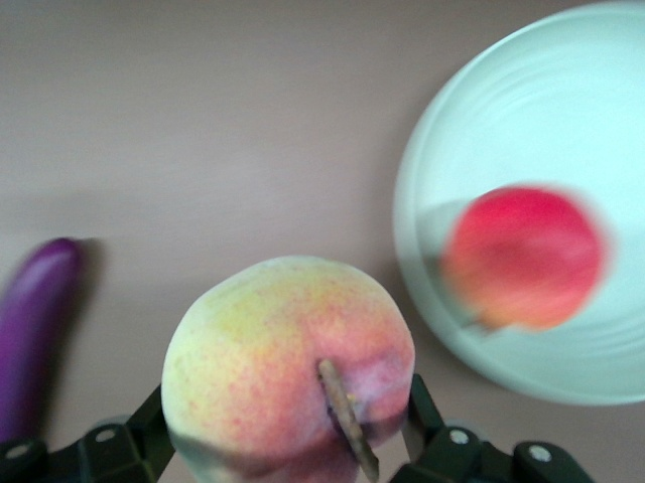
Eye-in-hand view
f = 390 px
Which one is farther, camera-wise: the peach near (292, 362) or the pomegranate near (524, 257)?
The pomegranate

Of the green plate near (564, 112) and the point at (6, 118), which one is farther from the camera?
The point at (6, 118)

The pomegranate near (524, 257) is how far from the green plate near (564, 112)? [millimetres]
117 mm

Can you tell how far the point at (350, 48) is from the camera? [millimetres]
262 mm

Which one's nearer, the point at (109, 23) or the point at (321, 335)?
The point at (321, 335)

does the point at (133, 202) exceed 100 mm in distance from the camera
Yes

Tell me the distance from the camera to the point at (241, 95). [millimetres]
272 mm

